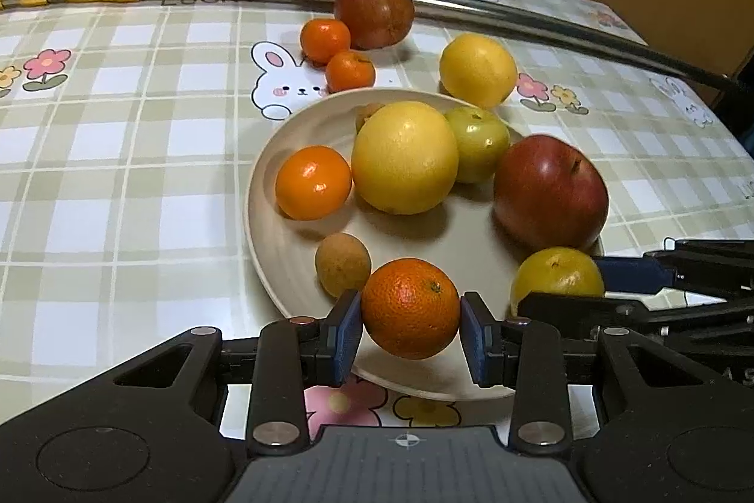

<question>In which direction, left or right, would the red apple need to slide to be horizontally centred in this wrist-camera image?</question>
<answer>left</answer>
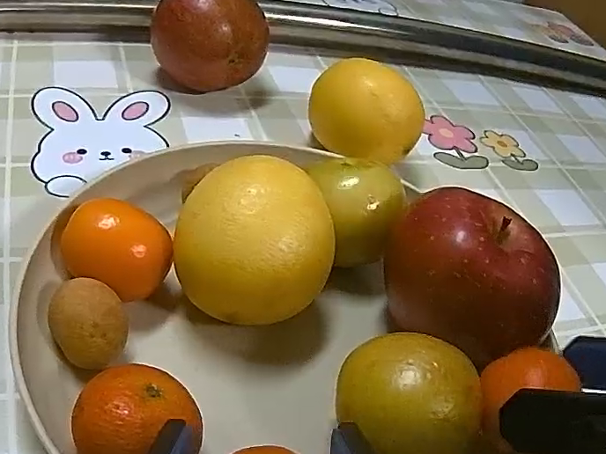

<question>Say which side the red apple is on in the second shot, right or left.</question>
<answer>right</answer>
